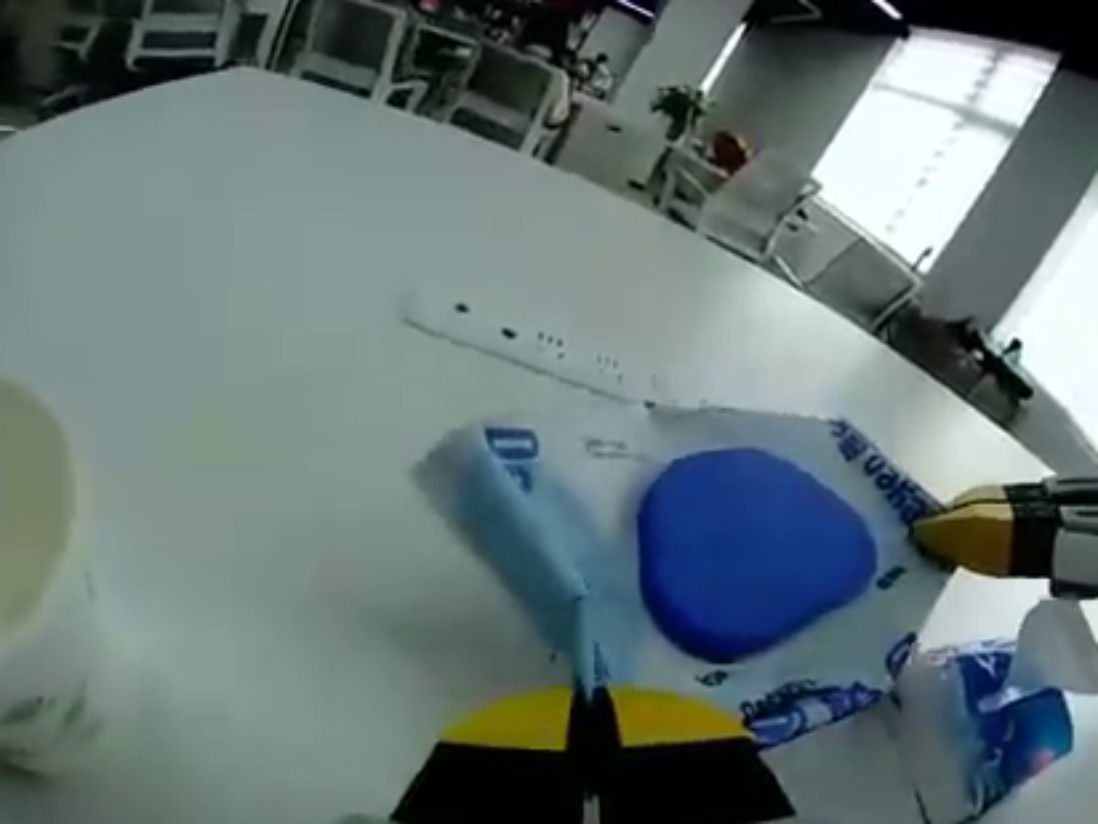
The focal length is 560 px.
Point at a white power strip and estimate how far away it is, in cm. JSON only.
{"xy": [534, 345], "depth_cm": 25.5}
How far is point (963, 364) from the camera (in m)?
1.945
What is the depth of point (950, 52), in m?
2.790
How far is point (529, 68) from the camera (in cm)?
215.9
